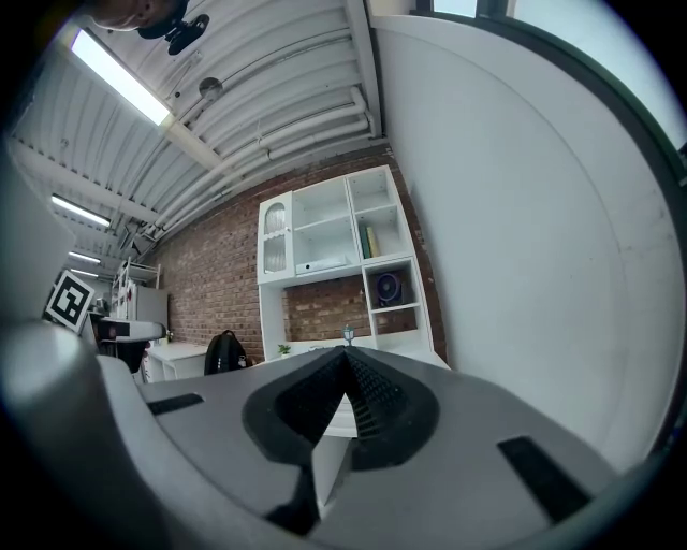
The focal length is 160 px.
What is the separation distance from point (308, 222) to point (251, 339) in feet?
3.916

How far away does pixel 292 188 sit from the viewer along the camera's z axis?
5.303 ft

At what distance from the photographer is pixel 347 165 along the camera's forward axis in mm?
1536

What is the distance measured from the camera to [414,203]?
1.245m

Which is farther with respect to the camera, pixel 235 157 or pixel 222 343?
pixel 235 157

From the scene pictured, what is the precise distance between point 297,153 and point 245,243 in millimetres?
1121

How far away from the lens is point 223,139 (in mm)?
1328

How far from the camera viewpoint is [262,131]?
4.411 ft

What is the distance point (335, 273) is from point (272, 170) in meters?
1.485

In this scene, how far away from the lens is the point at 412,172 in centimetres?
110.7

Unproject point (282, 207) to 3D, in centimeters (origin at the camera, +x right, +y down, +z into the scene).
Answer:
(-47.2, -45.3, 113.6)

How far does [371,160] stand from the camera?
1490mm

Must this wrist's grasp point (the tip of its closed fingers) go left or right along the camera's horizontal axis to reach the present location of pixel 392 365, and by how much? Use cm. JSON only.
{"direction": "right", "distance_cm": 3.2}

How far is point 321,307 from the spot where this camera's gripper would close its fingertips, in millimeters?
1191

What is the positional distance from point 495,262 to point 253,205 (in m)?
2.150

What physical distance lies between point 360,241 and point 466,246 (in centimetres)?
56.9

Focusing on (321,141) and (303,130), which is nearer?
(303,130)

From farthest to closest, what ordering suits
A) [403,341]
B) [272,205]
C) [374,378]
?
1. [272,205]
2. [403,341]
3. [374,378]

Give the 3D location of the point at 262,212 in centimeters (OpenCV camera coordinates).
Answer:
(-66.3, -44.6, 117.5)

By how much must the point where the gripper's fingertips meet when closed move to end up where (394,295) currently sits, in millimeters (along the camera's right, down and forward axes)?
(274, 99, 753)

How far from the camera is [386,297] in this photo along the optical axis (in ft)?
2.966

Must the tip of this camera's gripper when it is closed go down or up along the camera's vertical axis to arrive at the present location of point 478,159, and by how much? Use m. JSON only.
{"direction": "up", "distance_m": 0.432}

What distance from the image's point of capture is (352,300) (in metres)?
1.215

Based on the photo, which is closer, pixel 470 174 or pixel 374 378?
pixel 374 378

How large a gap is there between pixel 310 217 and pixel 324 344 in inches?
39.95

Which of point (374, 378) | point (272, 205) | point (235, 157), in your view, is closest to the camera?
point (374, 378)

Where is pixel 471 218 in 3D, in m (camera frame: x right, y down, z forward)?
(0.520, -0.204, 0.556)
